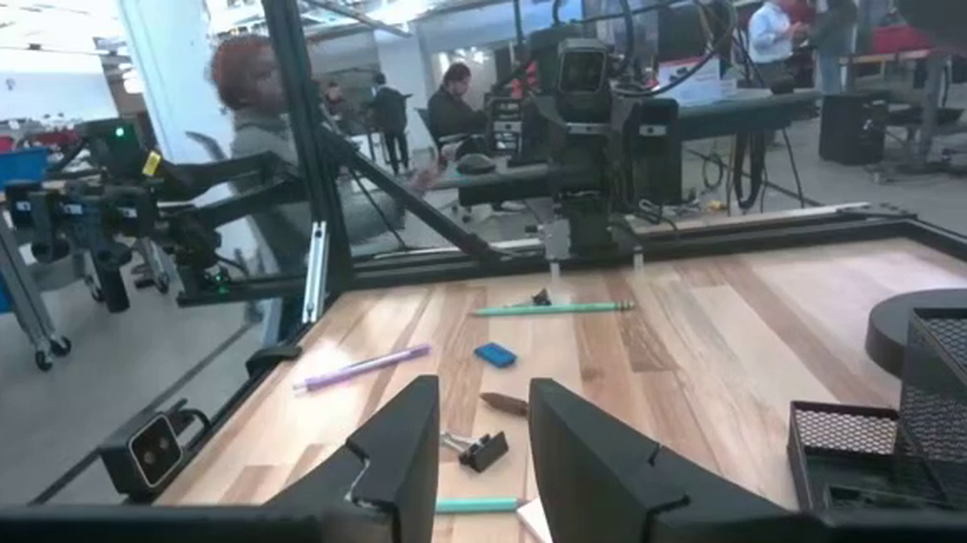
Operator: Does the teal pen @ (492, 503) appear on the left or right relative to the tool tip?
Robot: right
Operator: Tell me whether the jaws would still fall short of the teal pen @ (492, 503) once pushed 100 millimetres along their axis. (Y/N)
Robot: Y
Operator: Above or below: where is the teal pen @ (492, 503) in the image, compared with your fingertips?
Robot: below
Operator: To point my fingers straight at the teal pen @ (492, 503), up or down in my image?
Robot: down
